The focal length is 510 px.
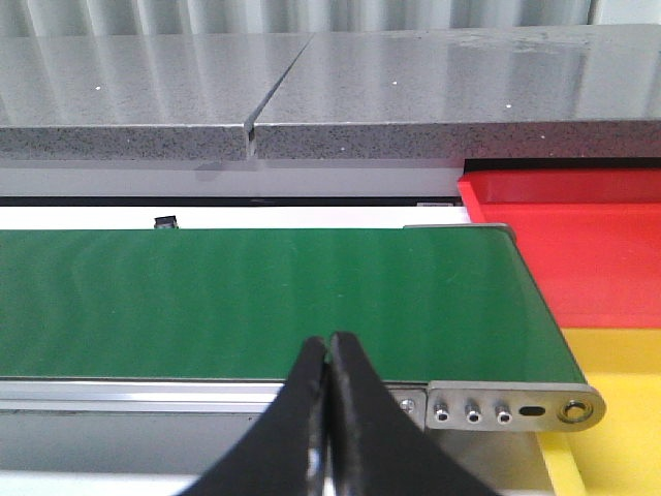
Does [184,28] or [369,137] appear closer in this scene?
[369,137]

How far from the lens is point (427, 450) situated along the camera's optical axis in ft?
0.232

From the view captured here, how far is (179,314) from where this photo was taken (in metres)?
0.294

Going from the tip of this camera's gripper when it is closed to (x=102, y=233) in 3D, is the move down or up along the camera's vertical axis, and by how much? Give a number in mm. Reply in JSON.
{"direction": "up", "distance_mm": 34}

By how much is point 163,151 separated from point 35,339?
0.946ft

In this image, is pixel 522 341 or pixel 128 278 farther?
pixel 128 278

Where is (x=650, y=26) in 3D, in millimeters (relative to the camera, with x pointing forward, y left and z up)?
(916, -579, 375)

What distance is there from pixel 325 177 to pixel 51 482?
36.7cm

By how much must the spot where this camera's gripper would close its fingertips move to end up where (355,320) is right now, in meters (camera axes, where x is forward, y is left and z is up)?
(0.167, -0.013, -0.015)

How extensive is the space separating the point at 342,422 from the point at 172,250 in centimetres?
29.4

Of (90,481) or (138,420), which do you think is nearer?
(138,420)

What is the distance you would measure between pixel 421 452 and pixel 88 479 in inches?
11.06

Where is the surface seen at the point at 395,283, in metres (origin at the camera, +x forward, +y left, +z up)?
(0.312, -0.042, -0.029)

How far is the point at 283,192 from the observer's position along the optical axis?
1.861ft

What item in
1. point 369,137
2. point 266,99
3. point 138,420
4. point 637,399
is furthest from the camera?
point 266,99

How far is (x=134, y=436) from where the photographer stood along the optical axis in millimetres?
269

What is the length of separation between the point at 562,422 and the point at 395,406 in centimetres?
19.7

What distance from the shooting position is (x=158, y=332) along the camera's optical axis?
0.282 metres

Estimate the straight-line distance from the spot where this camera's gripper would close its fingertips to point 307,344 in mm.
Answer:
15

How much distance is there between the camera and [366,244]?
353 millimetres

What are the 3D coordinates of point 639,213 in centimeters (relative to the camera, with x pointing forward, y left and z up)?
(51.5, -31.4, 2.3)

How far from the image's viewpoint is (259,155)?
526mm

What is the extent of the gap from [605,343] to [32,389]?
33.2 cm

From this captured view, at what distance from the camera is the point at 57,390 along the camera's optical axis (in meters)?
0.255

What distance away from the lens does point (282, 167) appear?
54.6 centimetres

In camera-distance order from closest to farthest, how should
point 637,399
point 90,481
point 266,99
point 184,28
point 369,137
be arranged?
1. point 90,481
2. point 637,399
3. point 369,137
4. point 266,99
5. point 184,28

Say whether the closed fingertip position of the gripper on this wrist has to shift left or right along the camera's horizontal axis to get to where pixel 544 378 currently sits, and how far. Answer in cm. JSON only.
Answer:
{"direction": "right", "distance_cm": 9.9}
